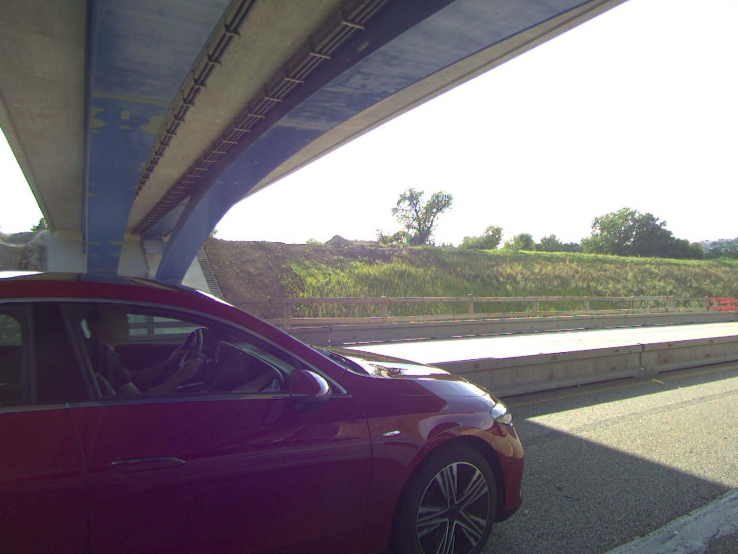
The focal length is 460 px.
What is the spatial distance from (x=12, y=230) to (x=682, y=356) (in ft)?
174

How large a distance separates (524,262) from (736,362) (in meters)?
65.1

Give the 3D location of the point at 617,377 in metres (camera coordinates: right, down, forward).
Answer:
(3.81, 1.49, 7.22)

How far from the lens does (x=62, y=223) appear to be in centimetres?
4129

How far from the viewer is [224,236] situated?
50551 mm

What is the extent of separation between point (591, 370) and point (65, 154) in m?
21.8

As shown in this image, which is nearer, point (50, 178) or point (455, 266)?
point (50, 178)

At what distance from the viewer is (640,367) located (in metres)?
7.69

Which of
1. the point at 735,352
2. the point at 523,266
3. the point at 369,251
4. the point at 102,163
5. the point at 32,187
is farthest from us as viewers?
the point at 523,266

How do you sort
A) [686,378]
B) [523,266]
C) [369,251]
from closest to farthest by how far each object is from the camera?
[686,378]
[369,251]
[523,266]

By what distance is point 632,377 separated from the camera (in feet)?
23.9

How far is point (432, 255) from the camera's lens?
63.7m

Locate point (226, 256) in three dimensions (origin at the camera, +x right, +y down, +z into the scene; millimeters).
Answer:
(-14779, -2066, 47208)

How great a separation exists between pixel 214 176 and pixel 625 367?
1844 centimetres

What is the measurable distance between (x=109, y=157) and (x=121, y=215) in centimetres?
867

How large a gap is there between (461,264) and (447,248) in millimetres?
4284

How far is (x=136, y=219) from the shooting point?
39.6m

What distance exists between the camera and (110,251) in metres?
30.9

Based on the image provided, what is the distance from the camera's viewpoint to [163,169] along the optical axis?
22640 millimetres

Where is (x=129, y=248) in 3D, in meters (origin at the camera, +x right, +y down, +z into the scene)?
(-23.07, -2.66, 43.49)

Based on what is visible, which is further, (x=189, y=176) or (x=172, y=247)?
(x=172, y=247)

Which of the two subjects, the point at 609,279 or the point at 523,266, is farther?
the point at 609,279

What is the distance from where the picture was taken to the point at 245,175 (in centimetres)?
2113
